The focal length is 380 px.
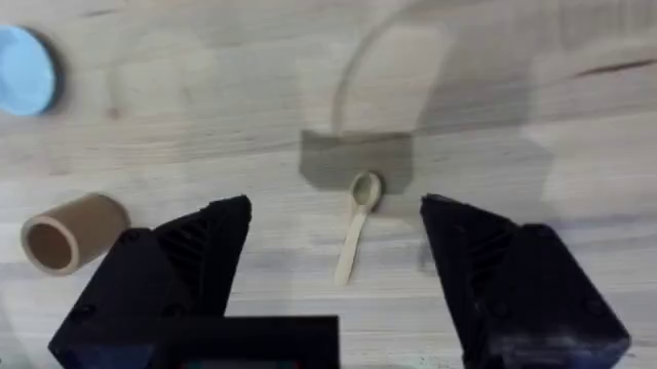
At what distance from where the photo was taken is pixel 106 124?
13.64 inches

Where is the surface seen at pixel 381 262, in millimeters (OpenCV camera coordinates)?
(43, 75, 334)

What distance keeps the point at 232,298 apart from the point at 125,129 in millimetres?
191

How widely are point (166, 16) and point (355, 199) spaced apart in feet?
0.715

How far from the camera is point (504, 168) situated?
0.961 feet

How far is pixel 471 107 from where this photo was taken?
285mm

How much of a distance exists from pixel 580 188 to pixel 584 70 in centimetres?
8.8

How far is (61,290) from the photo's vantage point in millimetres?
416

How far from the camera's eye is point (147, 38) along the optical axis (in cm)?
31.7

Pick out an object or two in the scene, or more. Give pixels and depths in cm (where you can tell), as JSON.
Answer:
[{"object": "wooden container", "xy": [63, 233]}, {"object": "light blue dish", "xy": [21, 70], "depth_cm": 34.3}, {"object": "wooden spoon", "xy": [357, 226], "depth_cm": 32.6}]

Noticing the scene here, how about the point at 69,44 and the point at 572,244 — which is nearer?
the point at 572,244

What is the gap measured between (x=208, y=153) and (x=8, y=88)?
20.1cm

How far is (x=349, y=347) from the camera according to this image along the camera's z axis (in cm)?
36.6

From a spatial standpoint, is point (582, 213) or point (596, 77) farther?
point (582, 213)

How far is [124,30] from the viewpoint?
31.9cm

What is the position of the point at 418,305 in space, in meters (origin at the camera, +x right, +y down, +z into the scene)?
(0.077, 0.115, 0.340)

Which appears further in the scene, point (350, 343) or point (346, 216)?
point (350, 343)

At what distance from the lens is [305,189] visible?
32.8cm
